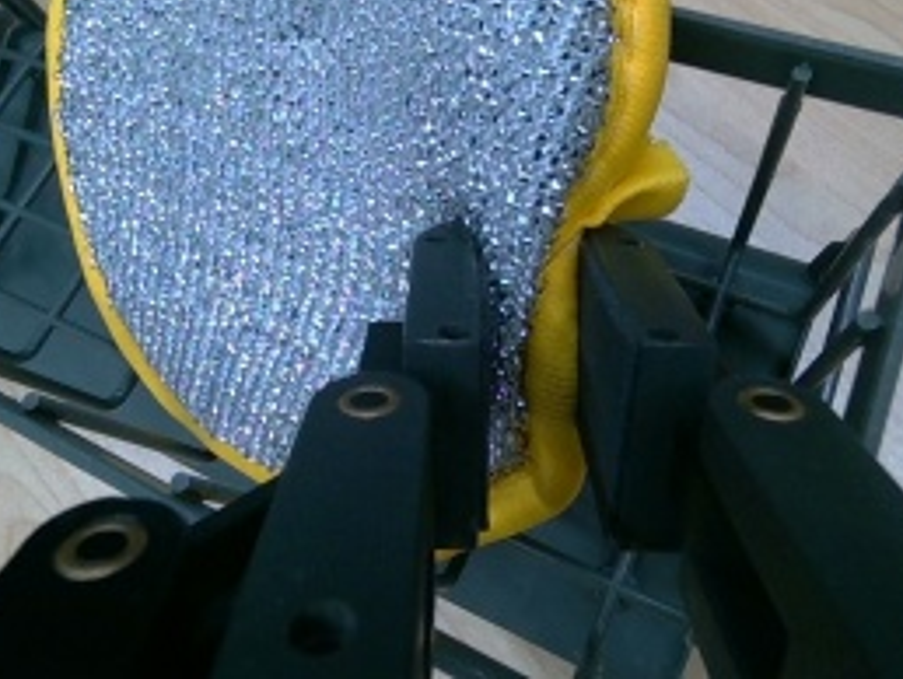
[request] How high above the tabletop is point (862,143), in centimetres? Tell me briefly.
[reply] Its height is 0.0 cm.
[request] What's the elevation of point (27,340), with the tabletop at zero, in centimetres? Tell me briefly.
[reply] Its height is 1.6 cm.
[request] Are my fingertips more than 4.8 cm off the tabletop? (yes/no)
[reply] yes
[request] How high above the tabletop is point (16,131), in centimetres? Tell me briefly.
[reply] It's 3.4 cm up.
